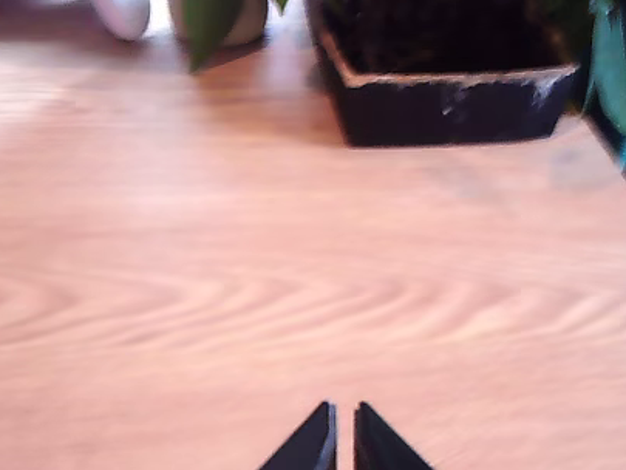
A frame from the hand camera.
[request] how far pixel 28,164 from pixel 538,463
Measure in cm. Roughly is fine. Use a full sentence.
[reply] Pixel 28,164 and pixel 538,463 sit about 27 centimetres from each other.
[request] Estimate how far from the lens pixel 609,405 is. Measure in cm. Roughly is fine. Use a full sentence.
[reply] The depth at pixel 609,405 is 25 centimetres.
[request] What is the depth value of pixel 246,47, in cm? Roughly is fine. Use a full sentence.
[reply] The depth at pixel 246,47 is 45 centimetres.
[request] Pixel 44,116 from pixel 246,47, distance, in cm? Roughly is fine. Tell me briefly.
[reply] Straight-line distance, pixel 44,116 to pixel 246,47: 13 centimetres.
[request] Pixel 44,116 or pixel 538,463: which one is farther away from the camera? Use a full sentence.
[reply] When pixel 44,116 and pixel 538,463 are compared by camera distance, the farther is pixel 44,116.
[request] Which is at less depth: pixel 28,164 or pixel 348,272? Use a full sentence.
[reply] Of pixel 348,272 and pixel 28,164, the one nearer the lens is pixel 348,272.
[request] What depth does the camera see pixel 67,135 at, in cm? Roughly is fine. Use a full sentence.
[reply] Pixel 67,135 appears at a camera distance of 37 centimetres.
